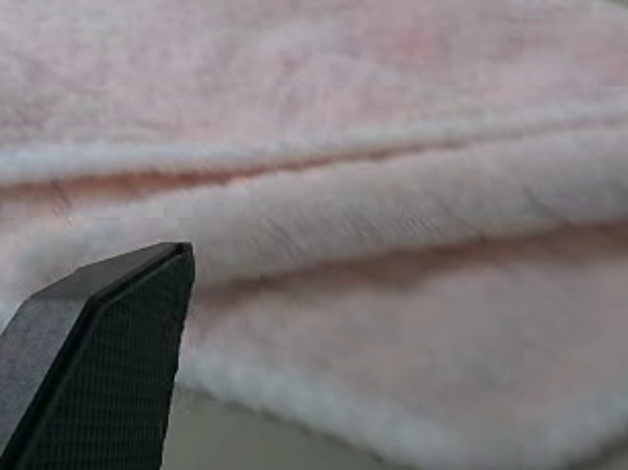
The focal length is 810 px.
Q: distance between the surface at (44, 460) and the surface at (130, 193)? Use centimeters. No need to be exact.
12 centimeters
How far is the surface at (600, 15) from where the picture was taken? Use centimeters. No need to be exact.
19 centimeters
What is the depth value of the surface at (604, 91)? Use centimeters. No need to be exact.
18 centimeters
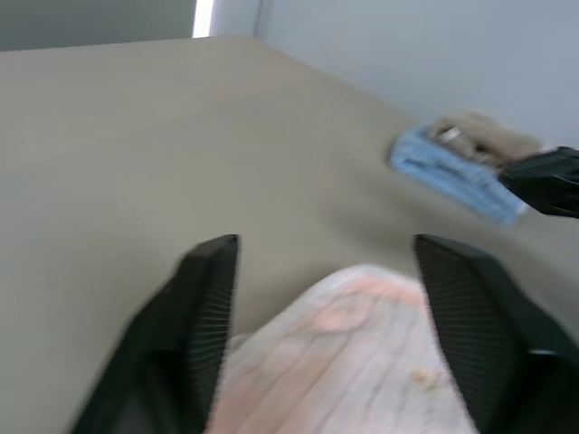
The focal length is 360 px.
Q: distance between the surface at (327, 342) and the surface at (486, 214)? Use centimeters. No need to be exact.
30 centimeters
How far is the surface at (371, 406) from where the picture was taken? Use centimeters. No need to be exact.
19 centimeters
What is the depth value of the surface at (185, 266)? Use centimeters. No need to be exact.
8 centimeters
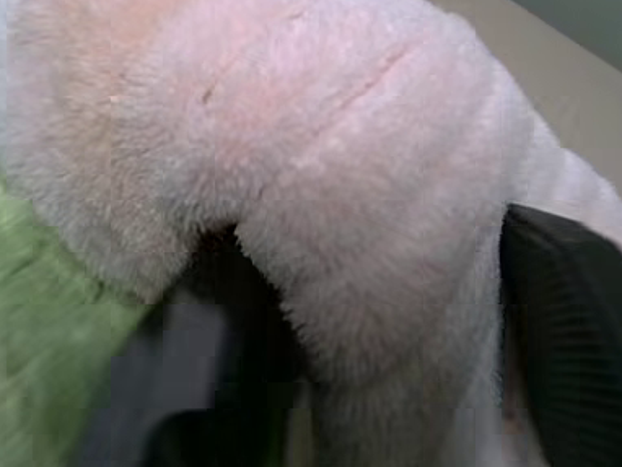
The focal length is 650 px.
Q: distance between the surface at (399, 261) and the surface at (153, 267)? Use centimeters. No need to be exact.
3 centimeters
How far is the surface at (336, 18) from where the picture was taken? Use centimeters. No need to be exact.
8 centimeters
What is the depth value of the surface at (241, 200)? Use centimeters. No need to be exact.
7 centimeters
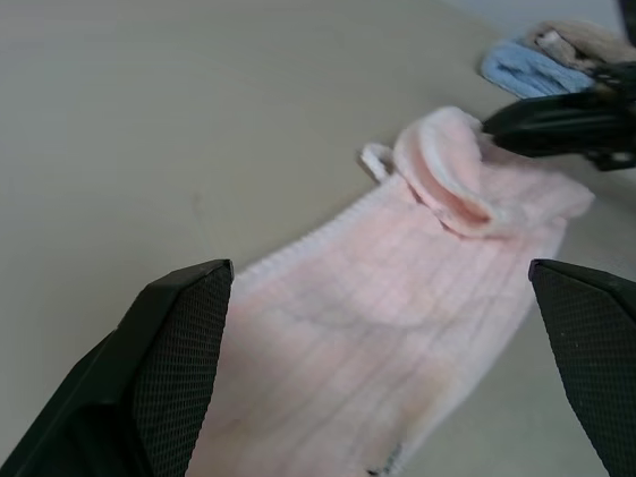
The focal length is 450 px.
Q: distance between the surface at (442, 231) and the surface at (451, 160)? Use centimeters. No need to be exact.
6 centimeters
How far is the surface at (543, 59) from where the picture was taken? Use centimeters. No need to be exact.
47 centimeters
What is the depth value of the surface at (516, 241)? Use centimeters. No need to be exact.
28 centimeters
